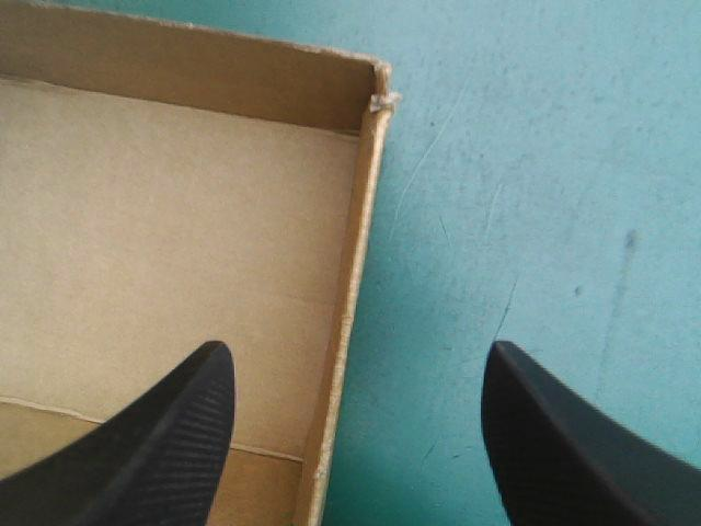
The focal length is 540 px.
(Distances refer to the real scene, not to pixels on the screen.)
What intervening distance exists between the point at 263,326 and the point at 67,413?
113 mm

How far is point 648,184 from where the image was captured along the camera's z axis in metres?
0.281

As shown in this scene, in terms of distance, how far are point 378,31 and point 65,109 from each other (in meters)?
0.173

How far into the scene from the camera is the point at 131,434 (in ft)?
0.265

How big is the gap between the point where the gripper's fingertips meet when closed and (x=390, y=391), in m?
0.169

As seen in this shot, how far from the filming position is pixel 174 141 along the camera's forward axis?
28.9cm

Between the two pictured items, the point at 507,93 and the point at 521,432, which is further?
the point at 507,93

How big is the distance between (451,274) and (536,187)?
6.3 cm

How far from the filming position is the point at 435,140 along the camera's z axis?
0.945ft

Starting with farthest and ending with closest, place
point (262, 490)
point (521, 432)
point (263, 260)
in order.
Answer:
point (263, 260), point (262, 490), point (521, 432)

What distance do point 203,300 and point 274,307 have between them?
3.7 cm

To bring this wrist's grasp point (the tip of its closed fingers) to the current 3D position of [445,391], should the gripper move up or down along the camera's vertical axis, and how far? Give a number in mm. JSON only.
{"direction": "down", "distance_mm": 48}

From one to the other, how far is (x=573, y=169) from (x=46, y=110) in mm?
281

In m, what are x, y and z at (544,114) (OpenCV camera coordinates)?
(0.103, -0.065, 0.286)

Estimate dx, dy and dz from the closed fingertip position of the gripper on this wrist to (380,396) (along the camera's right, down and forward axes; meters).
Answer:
(0.015, 0.051, 0.161)

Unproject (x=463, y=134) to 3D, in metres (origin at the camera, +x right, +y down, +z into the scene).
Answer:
(0.061, -0.055, 0.287)

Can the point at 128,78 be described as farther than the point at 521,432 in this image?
Yes

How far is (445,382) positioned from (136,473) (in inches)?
9.01

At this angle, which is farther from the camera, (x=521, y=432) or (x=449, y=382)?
(x=449, y=382)

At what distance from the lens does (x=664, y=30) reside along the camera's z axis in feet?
0.933

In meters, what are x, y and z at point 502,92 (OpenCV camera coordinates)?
(0.081, -0.077, 0.287)

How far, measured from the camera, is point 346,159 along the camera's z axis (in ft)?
0.935

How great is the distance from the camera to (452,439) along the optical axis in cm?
28.1

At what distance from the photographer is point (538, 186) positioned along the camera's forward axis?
0.284 meters

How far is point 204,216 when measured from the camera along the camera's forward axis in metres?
0.286

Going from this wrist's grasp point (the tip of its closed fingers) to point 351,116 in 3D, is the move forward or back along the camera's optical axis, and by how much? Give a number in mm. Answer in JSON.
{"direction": "forward", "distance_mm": 139}

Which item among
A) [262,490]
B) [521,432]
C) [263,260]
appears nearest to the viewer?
[521,432]
